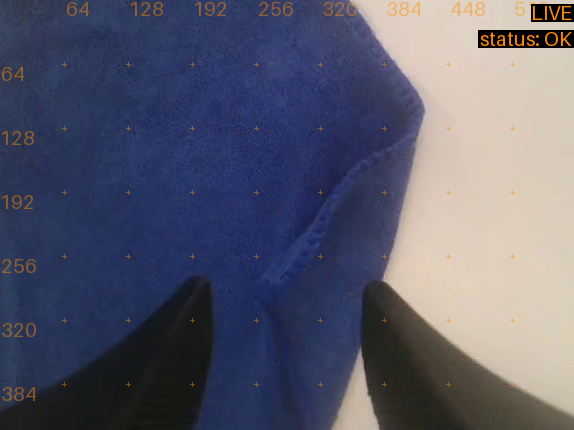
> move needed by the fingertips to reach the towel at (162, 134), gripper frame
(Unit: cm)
Left: 5.5 cm / up: 2.8 cm / forward: 9.9 cm.
